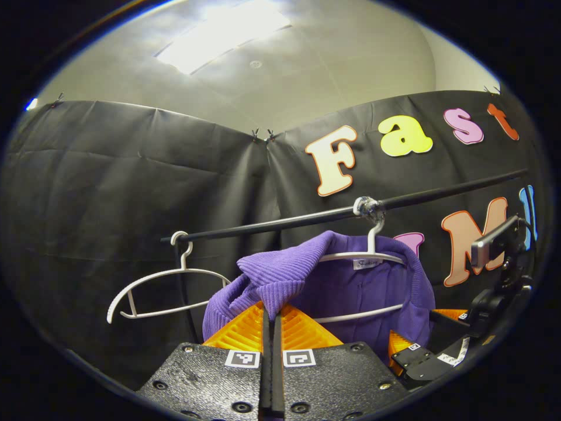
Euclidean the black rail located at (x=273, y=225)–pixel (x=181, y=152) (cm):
57
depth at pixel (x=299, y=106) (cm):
147
